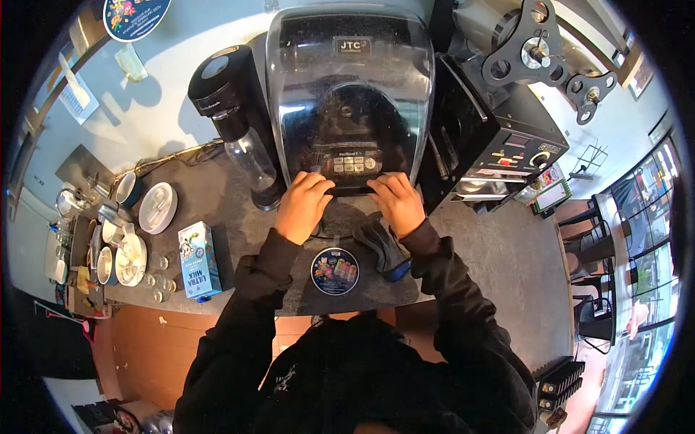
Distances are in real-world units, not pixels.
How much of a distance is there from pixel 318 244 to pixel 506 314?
23.21 inches

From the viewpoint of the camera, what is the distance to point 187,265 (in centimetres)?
47.2

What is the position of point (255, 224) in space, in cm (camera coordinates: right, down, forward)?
(-25.5, -0.3, 58.5)

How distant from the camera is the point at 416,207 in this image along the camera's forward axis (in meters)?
0.352

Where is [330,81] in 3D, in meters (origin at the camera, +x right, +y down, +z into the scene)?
(-0.041, -0.364, 0.472)

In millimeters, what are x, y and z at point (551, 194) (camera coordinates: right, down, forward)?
(738, -113, 545)

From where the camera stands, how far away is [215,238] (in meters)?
0.565

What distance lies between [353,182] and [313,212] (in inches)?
4.38

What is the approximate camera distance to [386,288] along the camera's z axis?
1.734ft

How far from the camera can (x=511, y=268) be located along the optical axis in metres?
0.545

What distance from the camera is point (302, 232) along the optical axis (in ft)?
1.111

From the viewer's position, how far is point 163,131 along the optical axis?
54.6 centimetres

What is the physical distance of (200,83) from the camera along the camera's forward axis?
250 mm

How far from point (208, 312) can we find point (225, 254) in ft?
0.593

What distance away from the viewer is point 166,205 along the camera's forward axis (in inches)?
22.24

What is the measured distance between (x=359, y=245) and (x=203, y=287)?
416mm
